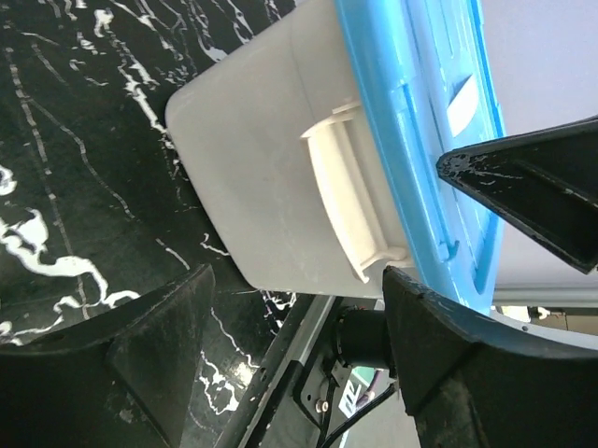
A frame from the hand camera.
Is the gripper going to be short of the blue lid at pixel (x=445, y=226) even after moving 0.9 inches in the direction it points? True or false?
True.
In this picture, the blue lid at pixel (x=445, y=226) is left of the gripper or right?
right
